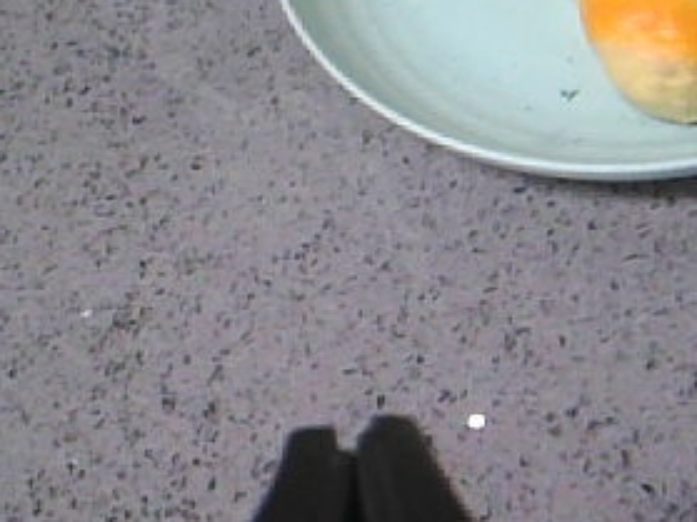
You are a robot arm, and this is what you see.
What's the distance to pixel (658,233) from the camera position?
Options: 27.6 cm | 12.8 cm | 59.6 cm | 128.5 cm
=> 27.6 cm
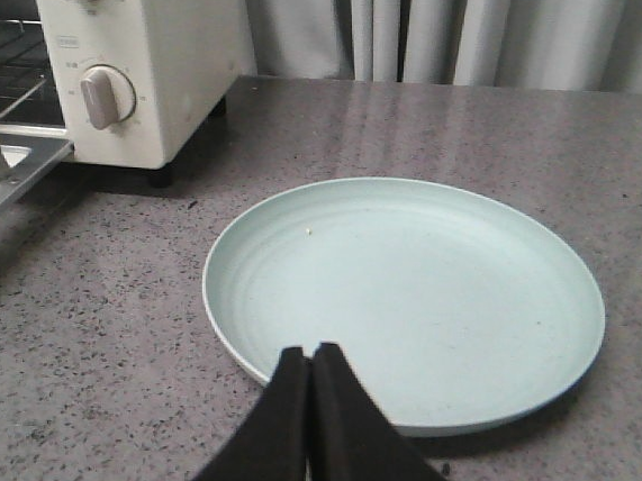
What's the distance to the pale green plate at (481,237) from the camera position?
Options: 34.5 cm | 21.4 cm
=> 34.5 cm
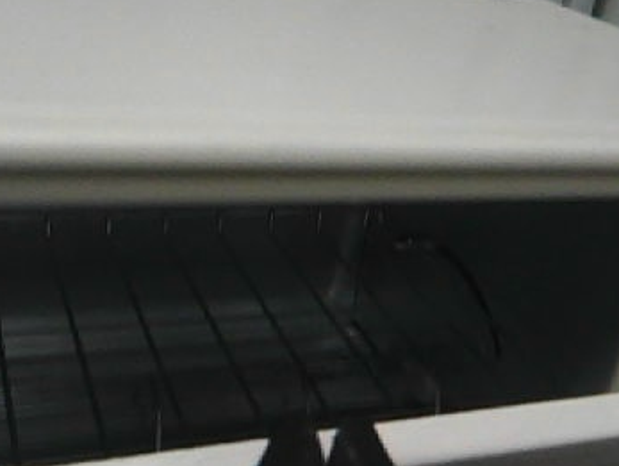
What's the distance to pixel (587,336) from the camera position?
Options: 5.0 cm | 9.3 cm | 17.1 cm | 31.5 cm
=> 31.5 cm
